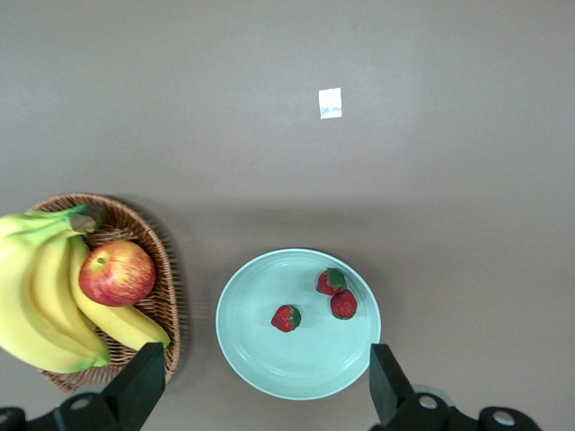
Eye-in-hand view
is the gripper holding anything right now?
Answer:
no, its jaws are open and there's nothing between them.
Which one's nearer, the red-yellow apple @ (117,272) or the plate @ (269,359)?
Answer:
the red-yellow apple
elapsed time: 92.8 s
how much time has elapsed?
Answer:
92.8 s have elapsed.
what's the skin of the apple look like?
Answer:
it's red with yellowish patches and streaks.
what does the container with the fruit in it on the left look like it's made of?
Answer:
woven wicker
